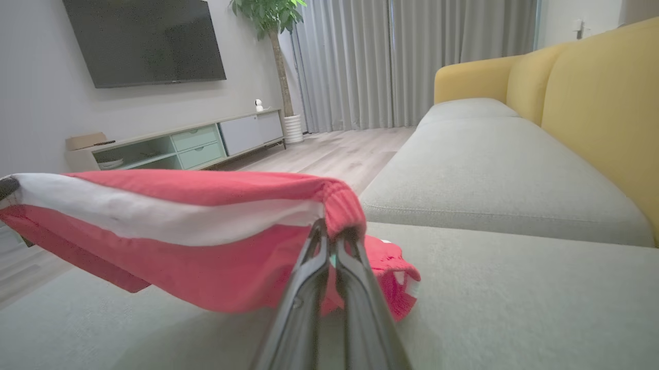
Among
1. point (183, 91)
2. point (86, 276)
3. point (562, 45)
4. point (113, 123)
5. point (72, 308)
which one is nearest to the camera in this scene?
point (72, 308)

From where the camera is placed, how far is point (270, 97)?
10.939 ft

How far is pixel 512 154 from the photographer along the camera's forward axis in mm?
680

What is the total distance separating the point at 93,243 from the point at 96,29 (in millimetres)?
2403

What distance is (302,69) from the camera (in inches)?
151.20

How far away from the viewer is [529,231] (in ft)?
1.484

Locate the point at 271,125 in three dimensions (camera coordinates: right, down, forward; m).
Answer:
(-0.677, -0.934, 2.933)

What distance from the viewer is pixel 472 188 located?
1.780 ft

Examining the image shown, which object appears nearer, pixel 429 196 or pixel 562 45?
pixel 429 196

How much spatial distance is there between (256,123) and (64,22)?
1.562 m

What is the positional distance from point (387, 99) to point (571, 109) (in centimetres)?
290.9

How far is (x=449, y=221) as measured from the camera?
1.679 ft

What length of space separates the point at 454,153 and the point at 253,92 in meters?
2.934

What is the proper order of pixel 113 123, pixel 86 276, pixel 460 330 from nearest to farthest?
pixel 460 330 < pixel 86 276 < pixel 113 123

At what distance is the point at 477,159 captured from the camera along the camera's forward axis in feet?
2.202

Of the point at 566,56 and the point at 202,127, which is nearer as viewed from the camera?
the point at 566,56

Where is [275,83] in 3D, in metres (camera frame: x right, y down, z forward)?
(-0.733, -1.658, 3.404)

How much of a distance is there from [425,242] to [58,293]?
0.575 metres

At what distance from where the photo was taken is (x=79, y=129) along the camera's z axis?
1699mm

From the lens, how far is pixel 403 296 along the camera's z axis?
0.237 metres

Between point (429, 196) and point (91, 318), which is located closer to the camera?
point (91, 318)

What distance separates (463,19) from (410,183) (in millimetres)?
3289

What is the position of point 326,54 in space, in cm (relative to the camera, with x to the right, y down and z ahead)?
(-5.6, -218.0, 360.0)
